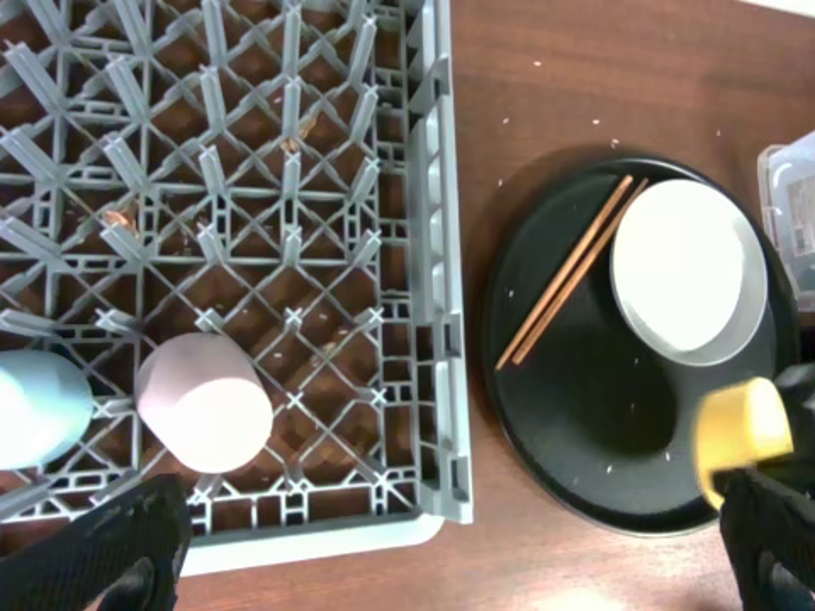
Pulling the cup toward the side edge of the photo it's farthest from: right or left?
right
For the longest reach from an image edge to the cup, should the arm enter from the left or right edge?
right
